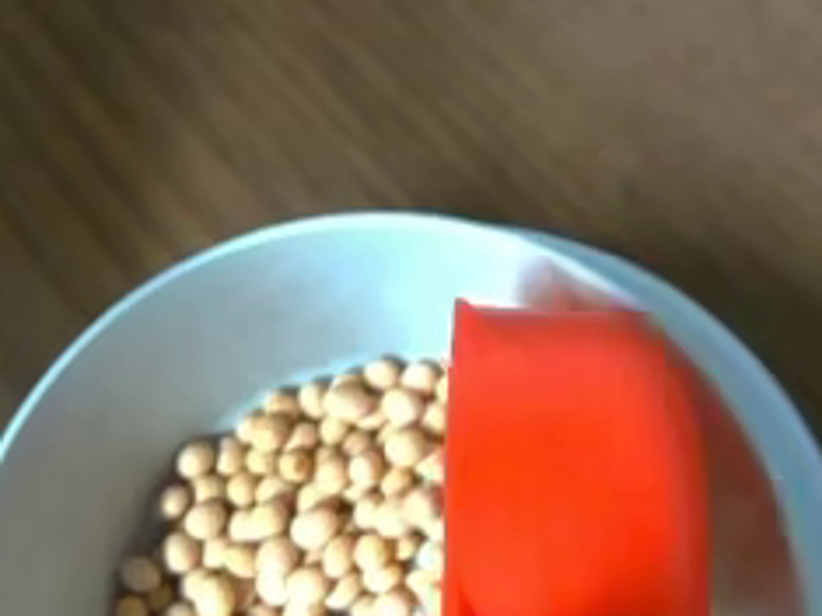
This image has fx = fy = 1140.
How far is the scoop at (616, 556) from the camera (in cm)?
13.2
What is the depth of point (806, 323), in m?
0.24
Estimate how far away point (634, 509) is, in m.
0.13
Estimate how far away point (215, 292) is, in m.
0.17
